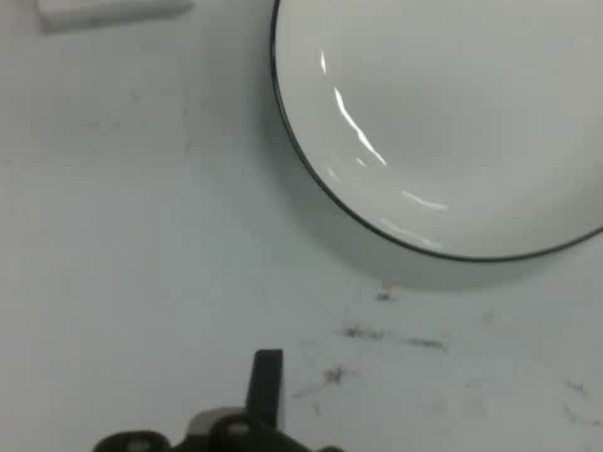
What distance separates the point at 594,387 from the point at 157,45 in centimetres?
25.2

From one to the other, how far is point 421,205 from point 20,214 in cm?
19.2

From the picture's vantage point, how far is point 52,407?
0.373 metres

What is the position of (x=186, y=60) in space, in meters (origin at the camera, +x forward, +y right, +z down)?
(0.358, -0.053, -0.077)

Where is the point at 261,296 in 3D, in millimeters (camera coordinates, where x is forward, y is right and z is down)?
(355, -19, 33)

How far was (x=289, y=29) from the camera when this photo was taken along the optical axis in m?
0.335

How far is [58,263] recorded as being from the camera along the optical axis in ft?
1.216

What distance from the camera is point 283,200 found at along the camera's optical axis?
35.2 cm

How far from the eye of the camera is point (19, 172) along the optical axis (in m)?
0.373

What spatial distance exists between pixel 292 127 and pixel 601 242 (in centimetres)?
14.4

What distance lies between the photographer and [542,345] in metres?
0.335

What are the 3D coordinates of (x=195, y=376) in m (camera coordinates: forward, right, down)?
(0.361, -0.050, 0.071)

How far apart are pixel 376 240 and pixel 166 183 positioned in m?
0.102

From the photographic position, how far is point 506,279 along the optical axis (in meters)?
0.337

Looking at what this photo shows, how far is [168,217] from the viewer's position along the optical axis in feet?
1.185

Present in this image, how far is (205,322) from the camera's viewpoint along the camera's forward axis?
0.360m

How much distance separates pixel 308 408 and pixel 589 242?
0.147m

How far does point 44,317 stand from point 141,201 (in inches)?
2.92

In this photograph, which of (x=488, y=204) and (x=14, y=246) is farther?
(x=14, y=246)
